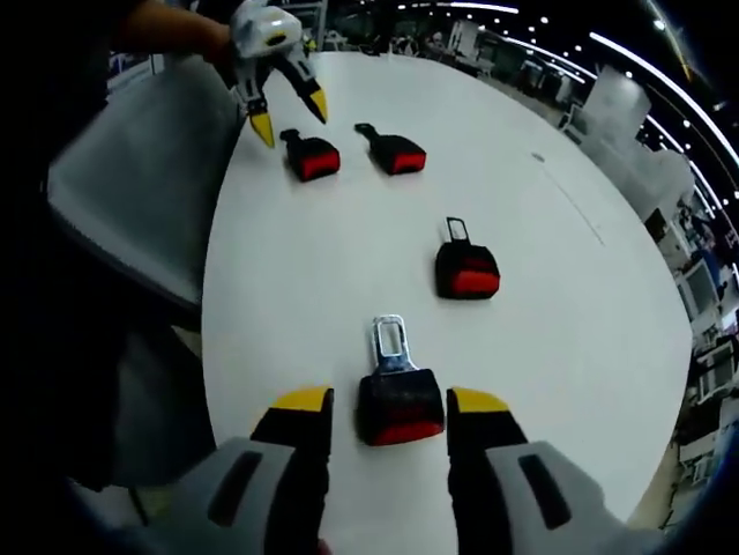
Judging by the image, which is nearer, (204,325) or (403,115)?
(204,325)

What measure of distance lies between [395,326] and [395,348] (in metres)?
0.017

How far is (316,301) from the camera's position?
18.4cm

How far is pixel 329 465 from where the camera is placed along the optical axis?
4.97 inches

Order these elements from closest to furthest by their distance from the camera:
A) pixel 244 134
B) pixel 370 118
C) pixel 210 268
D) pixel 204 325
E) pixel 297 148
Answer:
pixel 204 325 < pixel 210 268 < pixel 297 148 < pixel 244 134 < pixel 370 118

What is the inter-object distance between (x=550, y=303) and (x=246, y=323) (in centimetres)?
28.9

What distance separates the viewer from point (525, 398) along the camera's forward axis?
16.3 cm

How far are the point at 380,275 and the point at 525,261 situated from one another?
16.9 cm

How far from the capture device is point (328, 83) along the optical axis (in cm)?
50.5

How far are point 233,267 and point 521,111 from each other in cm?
115.5

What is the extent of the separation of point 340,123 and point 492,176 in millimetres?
264

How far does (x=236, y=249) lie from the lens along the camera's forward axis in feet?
0.647

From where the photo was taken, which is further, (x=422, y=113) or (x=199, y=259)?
(x=422, y=113)

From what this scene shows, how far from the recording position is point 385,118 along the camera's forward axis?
0.379 metres

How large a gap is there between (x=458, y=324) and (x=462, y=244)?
6.9cm

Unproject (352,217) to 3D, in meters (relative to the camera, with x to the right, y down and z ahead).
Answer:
(-0.023, -0.065, 0.232)

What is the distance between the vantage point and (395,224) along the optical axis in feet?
0.770

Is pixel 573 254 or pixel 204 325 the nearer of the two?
pixel 204 325

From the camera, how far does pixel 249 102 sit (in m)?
0.197

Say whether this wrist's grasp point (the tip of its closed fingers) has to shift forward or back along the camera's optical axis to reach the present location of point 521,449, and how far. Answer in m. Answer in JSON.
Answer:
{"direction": "back", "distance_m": 0.072}

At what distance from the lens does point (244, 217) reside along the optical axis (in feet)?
0.712

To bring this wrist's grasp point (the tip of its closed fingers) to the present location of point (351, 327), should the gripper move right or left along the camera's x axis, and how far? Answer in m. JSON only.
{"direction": "left", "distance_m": 0.022}

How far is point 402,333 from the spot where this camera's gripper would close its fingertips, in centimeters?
5.9

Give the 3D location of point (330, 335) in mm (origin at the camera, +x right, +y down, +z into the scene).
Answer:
(-33, 37, 172)

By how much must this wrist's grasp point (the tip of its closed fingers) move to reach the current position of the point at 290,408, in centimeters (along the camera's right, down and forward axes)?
(-3.8, -1.3, -4.1)

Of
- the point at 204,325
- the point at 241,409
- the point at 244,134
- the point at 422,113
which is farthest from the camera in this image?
the point at 422,113

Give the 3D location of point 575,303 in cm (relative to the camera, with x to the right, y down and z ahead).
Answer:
(23.8, 2.2, 22.2)
